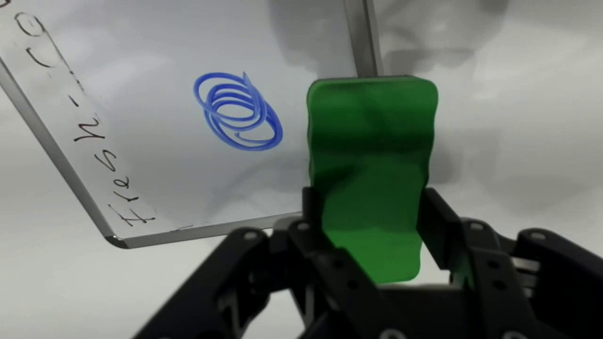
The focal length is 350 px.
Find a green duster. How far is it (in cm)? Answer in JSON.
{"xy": [372, 123], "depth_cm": 14.9}
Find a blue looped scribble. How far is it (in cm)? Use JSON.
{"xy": [258, 110], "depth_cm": 26.4}
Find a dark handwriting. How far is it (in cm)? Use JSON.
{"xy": [89, 136], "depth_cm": 28.8}
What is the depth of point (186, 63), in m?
0.25
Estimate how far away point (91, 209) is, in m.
0.33
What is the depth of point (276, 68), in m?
0.25
